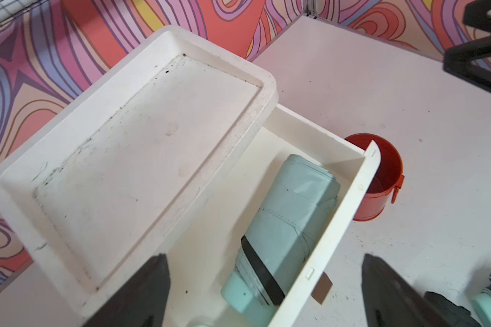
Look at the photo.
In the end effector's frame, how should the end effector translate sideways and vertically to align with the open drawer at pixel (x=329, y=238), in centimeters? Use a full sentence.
Move the gripper 5.8 cm to the right and 8.8 cm down.
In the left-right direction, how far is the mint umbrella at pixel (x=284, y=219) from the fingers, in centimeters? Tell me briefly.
About 2.3 cm to the right, I think.
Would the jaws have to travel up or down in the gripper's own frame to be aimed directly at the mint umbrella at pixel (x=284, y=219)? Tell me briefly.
It's down in the gripper's frame.
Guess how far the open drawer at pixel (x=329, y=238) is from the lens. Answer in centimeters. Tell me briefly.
I'd say 21.6 cm.
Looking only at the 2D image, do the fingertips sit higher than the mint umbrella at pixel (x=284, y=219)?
No.
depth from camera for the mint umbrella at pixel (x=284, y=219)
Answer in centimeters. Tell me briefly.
Roughly 25.7 cm from the viewpoint.
